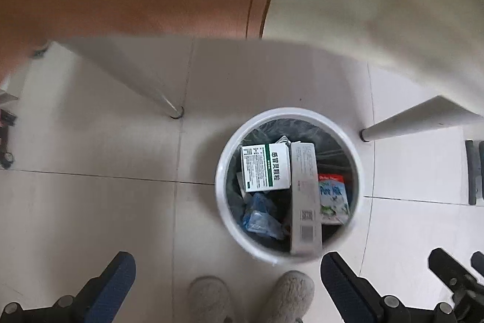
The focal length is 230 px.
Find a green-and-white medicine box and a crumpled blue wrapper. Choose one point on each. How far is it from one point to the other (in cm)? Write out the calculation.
Green-and-white medicine box: at (265, 168), depth ~ 36.9 cm
Crumpled blue wrapper: at (262, 217), depth ~ 38.5 cm
Difference across the image ~ 8.4 cm
Depth difference = 38.5 - 36.9 = 1.6 cm
Straight-line distance = sqrt(difference across the image**2 + depth difference**2) = sqrt(8.4**2 + 1.6**2) = 8.6 cm
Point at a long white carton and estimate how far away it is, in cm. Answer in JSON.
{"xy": [305, 199], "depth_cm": 35.8}
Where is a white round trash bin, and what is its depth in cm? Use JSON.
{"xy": [225, 195], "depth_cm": 34.3}
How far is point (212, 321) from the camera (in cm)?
53.5
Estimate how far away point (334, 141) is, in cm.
36.2
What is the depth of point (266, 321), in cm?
54.7
